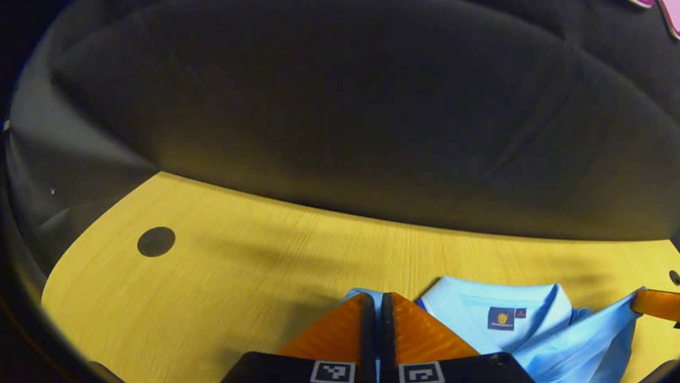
Operator: Tell me whether the surface at (416, 182) is closer to the camera than the surface at (498, 89).
Options: Yes | No
Robot: No
Operator: Checking: how far is the surface at (385, 265) from my camera right now?
Options: 64.8cm | 24.5cm | 15.0cm | 39.8cm
Robot: 24.5cm
Operator: How far away from the viewer does the surface at (472, 13) sit?
Options: 9.7cm | 6.6cm
Robot: 9.7cm
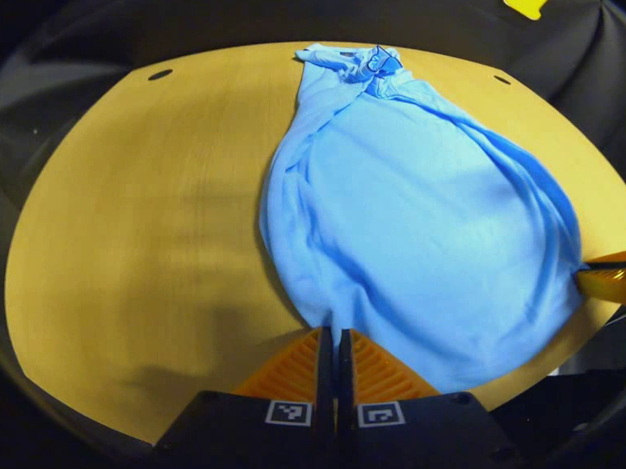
Operator: Tell me whether the surface at (140, 168) is closer to the camera than the surface at (290, 331).
Options: No | Yes
Robot: No
Operator: Checking: how far is the surface at (209, 352) from my camera right now?
Options: 13.3cm | 6.8cm
Robot: 13.3cm
Operator: How far away from the viewer does the surface at (332, 139) sit?
Options: 42.2cm | 22.3cm
Robot: 22.3cm
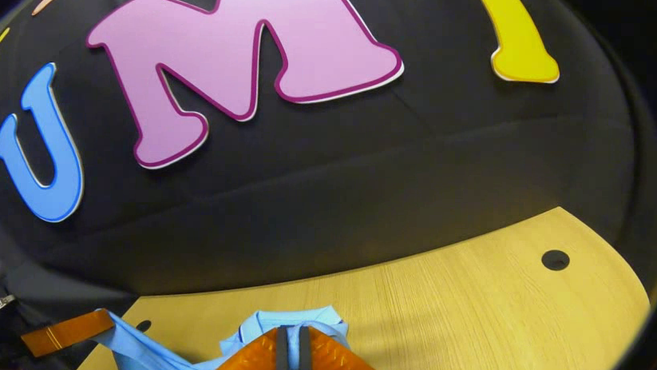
Operator: Checking: how far is the surface at (126, 284) from my camera right now?
Options: 88.6cm | 42.4cm
Robot: 42.4cm
Operator: How far away from the viewer does the surface at (146, 197) sit?
Options: 65.7cm | 30.4cm
Robot: 30.4cm
